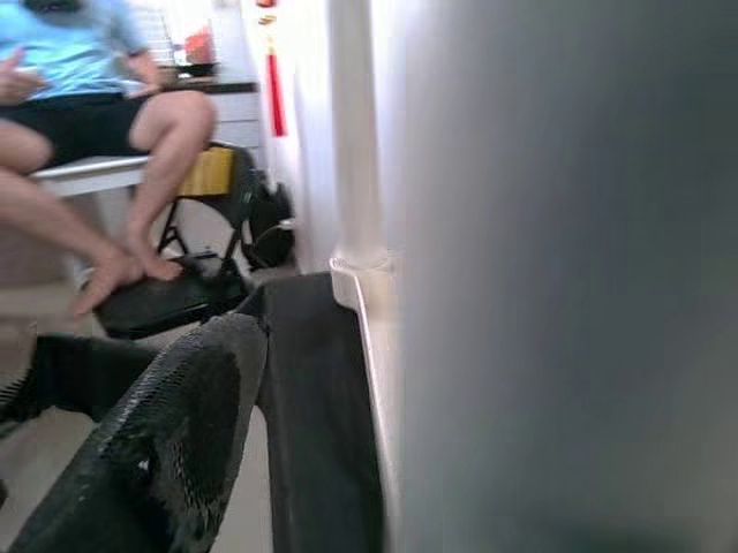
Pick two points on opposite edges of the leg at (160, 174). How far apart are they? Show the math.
Actual span ≈ 38.4 cm
Edge pixels: (141, 262), (180, 92)
Span in pixels = sqrt((180 - 141)^2 + (262 - 92)^2) = 174 px
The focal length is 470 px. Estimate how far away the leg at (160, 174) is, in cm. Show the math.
Depth = focal length * actual span / span in pixels = 470 * 38.4 / 174 = 103.7 cm
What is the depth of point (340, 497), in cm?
23.8
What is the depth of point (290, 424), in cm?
28.8
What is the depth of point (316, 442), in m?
0.271
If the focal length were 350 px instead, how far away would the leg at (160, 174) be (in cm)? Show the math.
Depth = focal length * actual span / span in pixels = 350 * 38.4 / 174 = 77.2 cm
